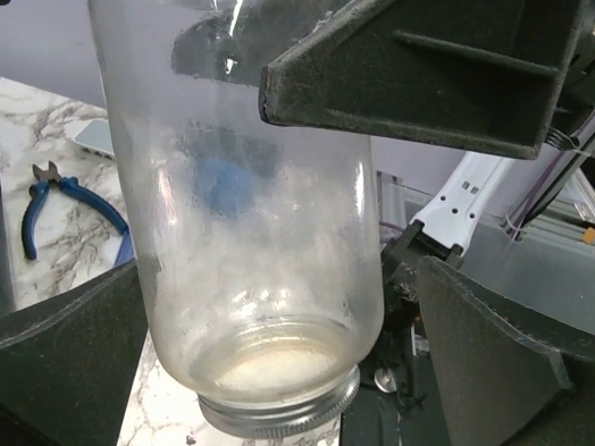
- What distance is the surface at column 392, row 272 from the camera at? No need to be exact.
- 46 cm.
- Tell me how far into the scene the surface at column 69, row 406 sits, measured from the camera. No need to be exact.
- 10 cm.
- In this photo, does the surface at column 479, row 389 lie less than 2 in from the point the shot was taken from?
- No.
